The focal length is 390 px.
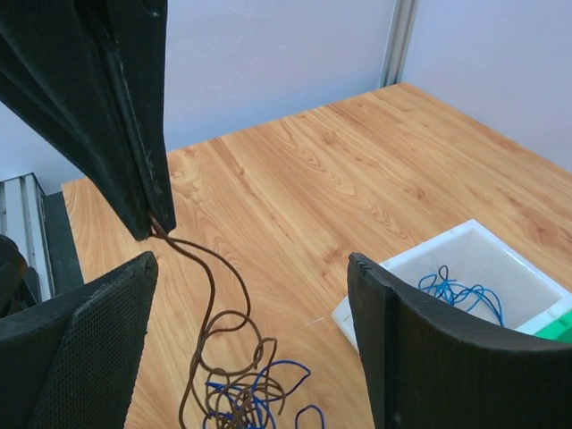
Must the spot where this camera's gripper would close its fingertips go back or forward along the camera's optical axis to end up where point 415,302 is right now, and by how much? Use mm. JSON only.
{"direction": "back", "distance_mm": 54}

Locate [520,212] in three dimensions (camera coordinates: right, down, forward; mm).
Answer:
(328, -3, 549)

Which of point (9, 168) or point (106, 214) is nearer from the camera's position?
point (106, 214)

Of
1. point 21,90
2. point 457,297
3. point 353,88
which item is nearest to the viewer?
point 21,90

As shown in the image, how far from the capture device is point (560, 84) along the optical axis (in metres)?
0.59

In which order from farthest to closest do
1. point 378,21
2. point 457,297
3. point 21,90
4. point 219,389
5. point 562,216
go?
1. point 378,21
2. point 562,216
3. point 457,297
4. point 219,389
5. point 21,90

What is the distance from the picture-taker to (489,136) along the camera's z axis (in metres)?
0.69

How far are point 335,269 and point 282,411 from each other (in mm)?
176

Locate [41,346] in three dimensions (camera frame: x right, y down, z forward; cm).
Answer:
(-4.6, 2.5, 7.0)

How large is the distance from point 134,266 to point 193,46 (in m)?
0.56

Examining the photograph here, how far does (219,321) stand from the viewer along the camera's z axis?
0.41 metres

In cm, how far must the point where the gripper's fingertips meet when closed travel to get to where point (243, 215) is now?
38.8

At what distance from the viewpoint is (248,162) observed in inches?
24.52

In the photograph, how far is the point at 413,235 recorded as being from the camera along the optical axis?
1.684 ft

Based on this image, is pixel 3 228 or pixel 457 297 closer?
pixel 457 297

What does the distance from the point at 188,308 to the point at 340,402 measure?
186 mm

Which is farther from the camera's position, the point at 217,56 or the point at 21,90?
the point at 217,56

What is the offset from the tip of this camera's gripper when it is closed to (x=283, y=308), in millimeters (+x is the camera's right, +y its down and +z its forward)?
(10, 86, 281)

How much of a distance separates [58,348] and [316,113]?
0.71 metres

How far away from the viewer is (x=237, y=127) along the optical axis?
2.406 ft

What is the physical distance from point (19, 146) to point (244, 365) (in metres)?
0.48

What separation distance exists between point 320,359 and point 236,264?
0.15 m

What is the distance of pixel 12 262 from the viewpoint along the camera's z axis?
12.54 inches

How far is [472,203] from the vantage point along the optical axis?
560mm

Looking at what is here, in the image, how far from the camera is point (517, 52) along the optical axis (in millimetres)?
623

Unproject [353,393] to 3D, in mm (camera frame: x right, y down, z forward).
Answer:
(63, 169, 364)

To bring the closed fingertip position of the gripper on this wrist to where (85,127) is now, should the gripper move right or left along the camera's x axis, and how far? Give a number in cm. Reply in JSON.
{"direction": "left", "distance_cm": 4.1}
